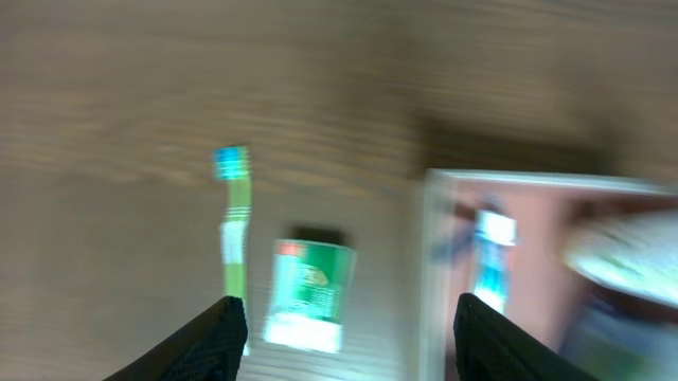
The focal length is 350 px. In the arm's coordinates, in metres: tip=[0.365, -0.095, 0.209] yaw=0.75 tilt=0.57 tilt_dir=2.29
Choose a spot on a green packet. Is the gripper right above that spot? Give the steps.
Green packet: at (314, 265)
Where the gripper would land: (336, 258)
Offset right in the picture ≈ -0.019 m
Offset up in the picture ≈ -0.006 m
Picture right, in the arm's axes = (cos(yaw), sin(yaw)) = (cos(0.75), sin(0.75)) = (0.732, 0.682)
Picture up, in the arm's axes = (-sin(yaw), cos(yaw)) = (-0.682, 0.732)
Move = offset right * picture right + offset up * picture up = -0.019 * (0.732, 0.682) + (-0.006) * (-0.682, 0.732) = (-0.010, -0.017) m
New position = tip + move = (0.365, -0.095) + (-0.010, -0.017) = (0.355, -0.112) m
Length of the move = sqrt((-0.010)^2 + (-0.017)^2) = 0.01972 m
Lined up (within 0.02 m)? 0.01972 < 0.02, so yes
